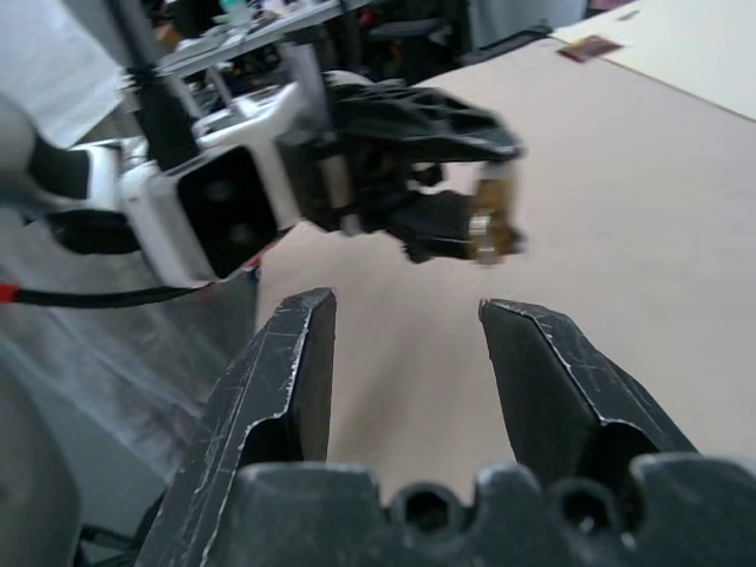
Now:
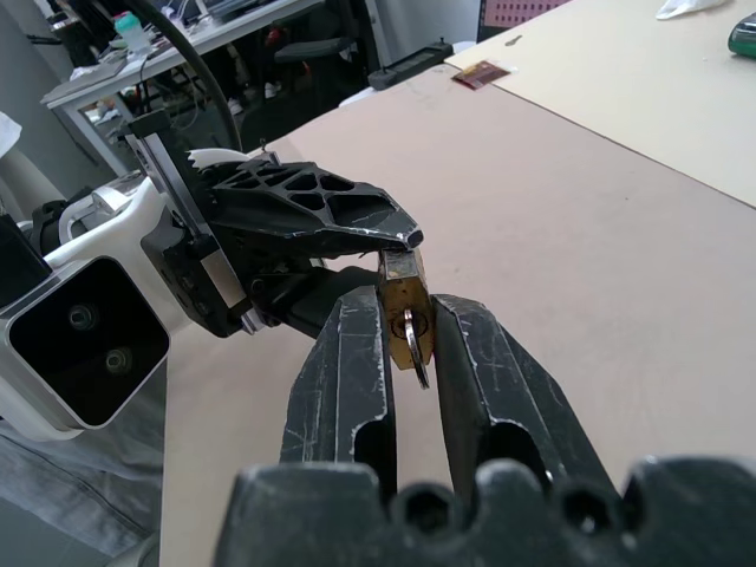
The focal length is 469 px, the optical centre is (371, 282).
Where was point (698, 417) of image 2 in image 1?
out of view
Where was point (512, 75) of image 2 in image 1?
[625, 48]
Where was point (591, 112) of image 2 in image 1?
[715, 85]
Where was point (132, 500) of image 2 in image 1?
hidden
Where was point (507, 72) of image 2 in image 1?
[620, 46]
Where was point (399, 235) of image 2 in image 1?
moved
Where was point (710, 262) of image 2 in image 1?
out of view
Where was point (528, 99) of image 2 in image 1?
[641, 73]
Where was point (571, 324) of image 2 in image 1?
[676, 290]
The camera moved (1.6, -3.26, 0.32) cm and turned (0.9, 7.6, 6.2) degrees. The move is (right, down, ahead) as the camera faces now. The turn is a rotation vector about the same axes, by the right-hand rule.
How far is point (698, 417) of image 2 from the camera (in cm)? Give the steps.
In image 1: out of view, so can't triangulate
Depth by eye ≈ 21.5 cm
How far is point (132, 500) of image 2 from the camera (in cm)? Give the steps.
In image 1: hidden, so can't triangulate
Depth by eye ≈ 69.3 cm
